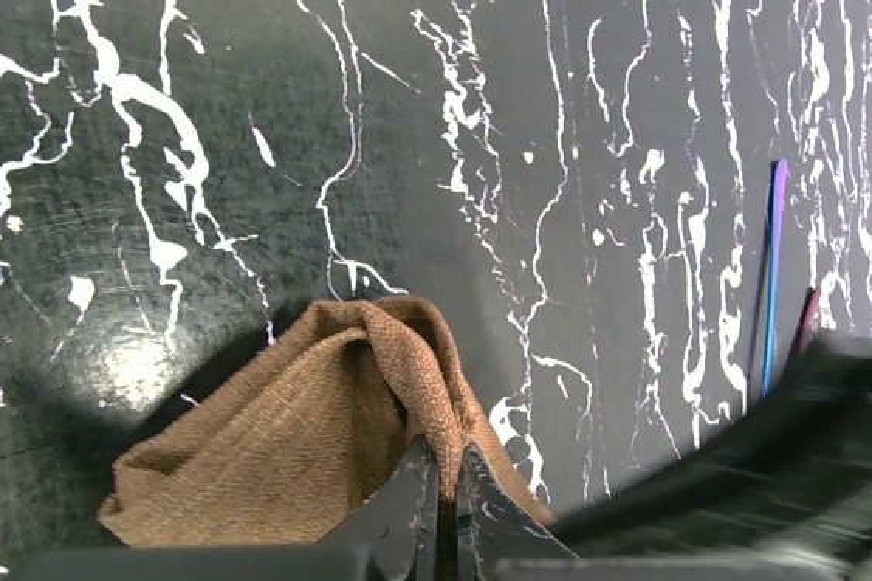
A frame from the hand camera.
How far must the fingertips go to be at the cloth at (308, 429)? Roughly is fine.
About 4 centimetres.
